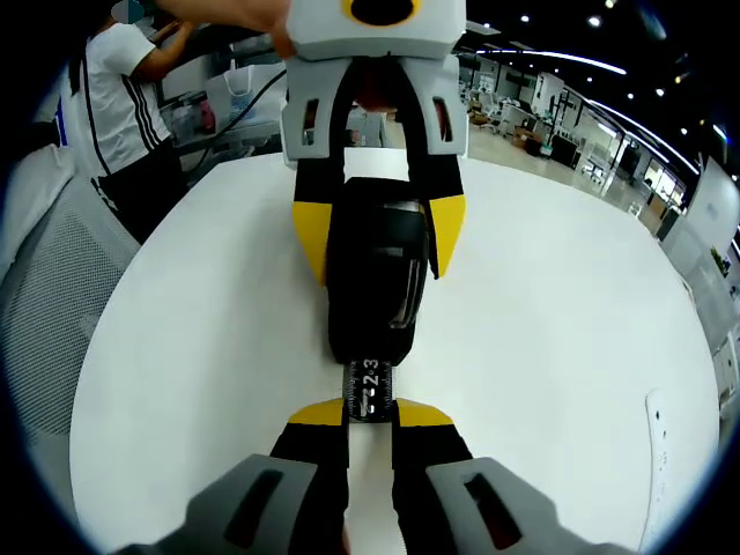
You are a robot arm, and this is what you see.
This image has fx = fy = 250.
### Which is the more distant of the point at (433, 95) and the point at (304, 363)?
the point at (304, 363)

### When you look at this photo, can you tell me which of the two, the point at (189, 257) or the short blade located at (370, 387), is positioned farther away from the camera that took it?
the point at (189, 257)

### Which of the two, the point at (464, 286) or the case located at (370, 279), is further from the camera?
the point at (464, 286)

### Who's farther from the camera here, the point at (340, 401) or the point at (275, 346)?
the point at (275, 346)

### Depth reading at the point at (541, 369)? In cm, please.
approximately 13.8 cm

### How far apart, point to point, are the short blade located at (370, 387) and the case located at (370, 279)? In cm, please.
approximately 5.5 cm

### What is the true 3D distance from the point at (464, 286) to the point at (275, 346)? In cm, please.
approximately 14.4 cm

